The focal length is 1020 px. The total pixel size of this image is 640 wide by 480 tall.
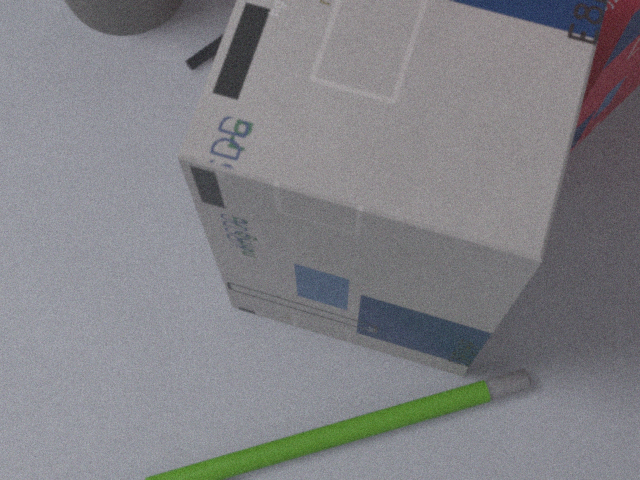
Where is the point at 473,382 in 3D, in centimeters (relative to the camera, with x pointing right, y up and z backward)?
(5.0, -4.6, -33.2)

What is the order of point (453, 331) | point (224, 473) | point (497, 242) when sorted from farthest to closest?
point (224, 473) > point (453, 331) > point (497, 242)

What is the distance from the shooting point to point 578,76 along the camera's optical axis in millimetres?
219

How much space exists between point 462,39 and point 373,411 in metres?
0.146

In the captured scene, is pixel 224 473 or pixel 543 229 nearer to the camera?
pixel 543 229

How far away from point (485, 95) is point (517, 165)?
0.056 ft

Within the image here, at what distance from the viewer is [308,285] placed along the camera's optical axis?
0.925ft

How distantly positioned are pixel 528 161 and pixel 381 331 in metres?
0.106

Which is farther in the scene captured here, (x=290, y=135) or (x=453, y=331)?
(x=453, y=331)

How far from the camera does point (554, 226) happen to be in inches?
13.71

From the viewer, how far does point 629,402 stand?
12.98 inches

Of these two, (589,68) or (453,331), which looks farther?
(453,331)

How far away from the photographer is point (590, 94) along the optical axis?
290mm

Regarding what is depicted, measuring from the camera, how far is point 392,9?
22.5cm

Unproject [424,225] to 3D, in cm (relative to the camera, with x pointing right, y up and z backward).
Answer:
(2.1, 0.3, -21.0)

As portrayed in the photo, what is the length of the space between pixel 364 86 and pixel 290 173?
0.025 metres

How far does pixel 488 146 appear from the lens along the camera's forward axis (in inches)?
8.45

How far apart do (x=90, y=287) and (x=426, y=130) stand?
0.166 meters

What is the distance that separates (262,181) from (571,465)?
0.545 ft

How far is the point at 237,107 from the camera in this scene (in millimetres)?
218

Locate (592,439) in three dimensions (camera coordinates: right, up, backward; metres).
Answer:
(0.087, -0.064, -0.326)

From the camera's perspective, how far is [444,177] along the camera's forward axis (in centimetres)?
21.3

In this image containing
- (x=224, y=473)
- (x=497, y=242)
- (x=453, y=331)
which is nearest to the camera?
(x=497, y=242)
